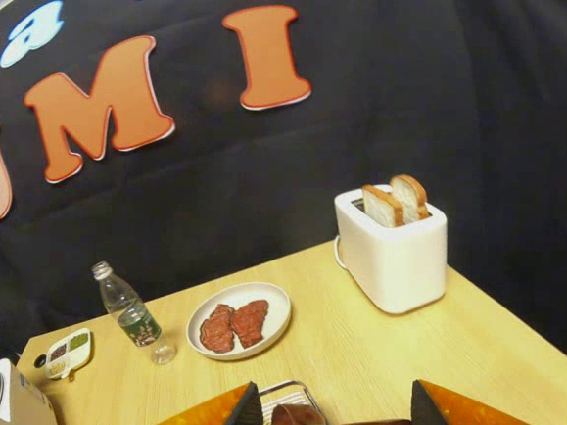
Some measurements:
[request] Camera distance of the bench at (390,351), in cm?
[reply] approximately 36.4 centimeters
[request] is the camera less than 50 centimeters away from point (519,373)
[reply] yes
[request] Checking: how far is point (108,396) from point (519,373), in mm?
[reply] approximately 639 millimeters
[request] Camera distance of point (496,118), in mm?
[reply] approximately 639 millimeters
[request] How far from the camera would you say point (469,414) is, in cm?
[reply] approximately 8.1 centimeters
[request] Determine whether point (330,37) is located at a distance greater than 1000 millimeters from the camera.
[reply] no
